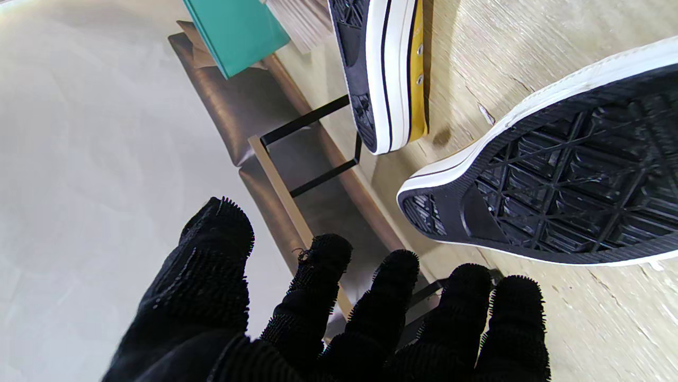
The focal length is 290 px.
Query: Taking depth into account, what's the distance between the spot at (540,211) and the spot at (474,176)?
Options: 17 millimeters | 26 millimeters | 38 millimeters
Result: 38 millimeters
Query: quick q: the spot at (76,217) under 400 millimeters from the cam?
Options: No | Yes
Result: No
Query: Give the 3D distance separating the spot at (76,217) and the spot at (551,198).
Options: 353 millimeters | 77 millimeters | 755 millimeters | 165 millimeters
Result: 755 millimeters
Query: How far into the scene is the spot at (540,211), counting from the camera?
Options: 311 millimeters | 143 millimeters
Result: 143 millimeters
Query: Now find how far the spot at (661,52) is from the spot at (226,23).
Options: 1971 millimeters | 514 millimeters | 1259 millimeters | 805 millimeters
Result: 514 millimeters
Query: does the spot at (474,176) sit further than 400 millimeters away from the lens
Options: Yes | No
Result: No
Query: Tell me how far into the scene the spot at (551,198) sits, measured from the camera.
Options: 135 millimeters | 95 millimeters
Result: 135 millimeters
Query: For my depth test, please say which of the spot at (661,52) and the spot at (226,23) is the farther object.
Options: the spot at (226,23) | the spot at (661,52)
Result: the spot at (226,23)
